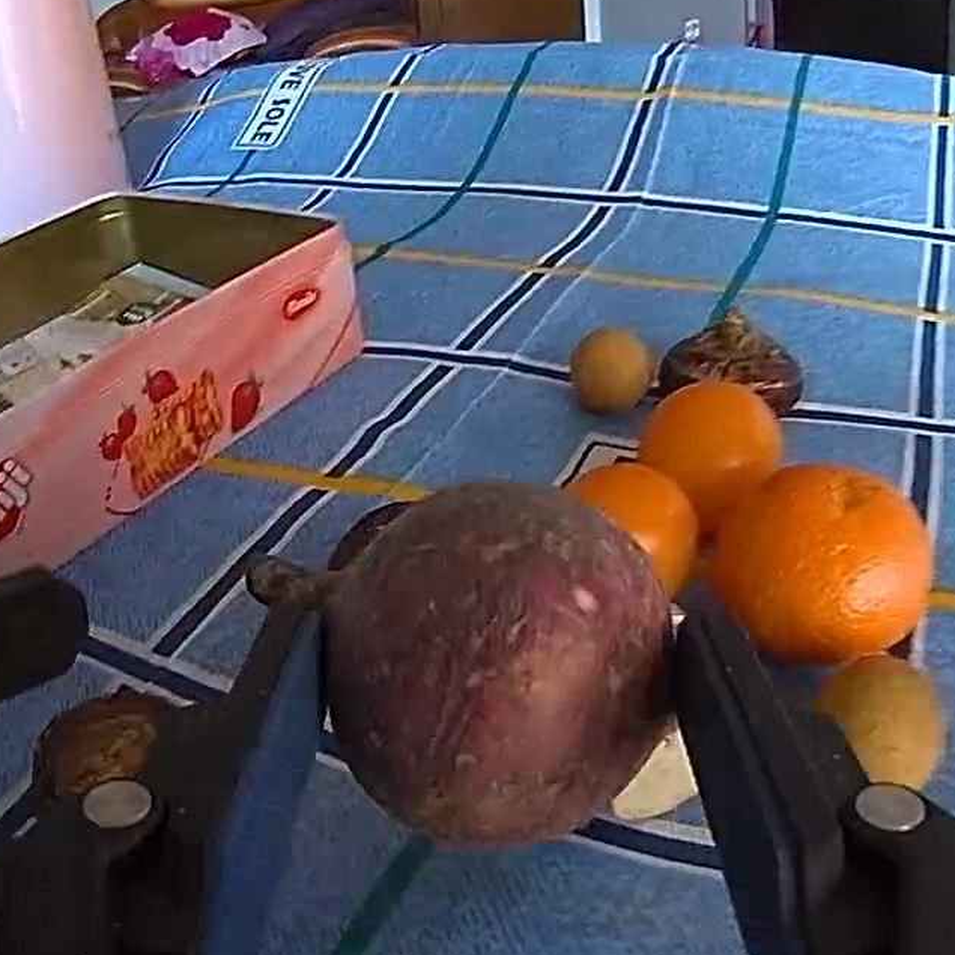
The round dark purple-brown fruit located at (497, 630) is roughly 1.6 inches across.
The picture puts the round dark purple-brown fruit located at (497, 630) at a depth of 4.0 inches.
